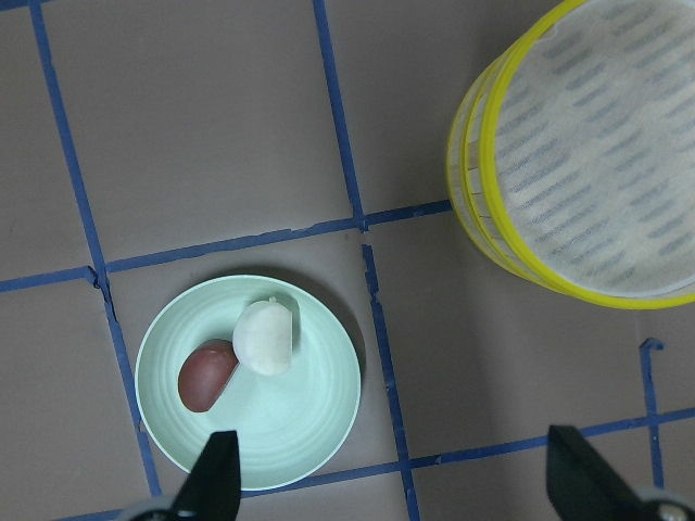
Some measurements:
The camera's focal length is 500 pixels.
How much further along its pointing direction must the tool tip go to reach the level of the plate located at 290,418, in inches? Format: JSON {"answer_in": 12.0}
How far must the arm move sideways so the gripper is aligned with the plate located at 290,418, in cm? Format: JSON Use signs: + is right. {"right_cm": -7.2}
